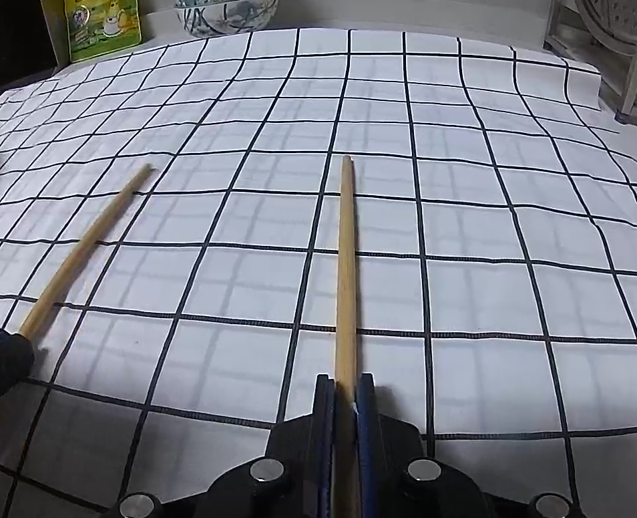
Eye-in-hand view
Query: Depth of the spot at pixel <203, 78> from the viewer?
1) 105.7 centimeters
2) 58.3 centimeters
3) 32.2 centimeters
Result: 3)
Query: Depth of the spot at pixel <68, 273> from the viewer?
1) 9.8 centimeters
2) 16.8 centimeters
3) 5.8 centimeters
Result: 2)
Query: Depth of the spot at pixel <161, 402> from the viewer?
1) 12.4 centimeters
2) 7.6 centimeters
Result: 1)
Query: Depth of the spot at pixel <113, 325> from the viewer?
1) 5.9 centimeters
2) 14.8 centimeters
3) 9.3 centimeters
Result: 2)
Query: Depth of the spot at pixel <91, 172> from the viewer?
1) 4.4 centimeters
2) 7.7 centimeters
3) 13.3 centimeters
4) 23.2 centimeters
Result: 4)
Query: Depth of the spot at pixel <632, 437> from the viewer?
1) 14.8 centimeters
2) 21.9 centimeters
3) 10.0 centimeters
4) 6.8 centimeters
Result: 3)
